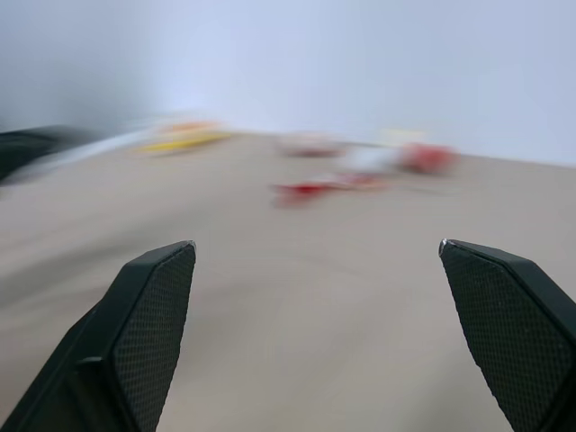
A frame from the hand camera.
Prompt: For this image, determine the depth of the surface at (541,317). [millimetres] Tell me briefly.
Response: Estimated at 63 mm.

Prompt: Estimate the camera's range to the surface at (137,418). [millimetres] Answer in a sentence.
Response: The surface at (137,418) sits about 63 mm away.

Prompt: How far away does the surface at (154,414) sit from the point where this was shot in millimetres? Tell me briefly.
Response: Around 69 mm.

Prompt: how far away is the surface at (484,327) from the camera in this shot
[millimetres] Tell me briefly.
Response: 81 mm or so.

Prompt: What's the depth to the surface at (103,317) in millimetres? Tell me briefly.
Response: 62 mm.

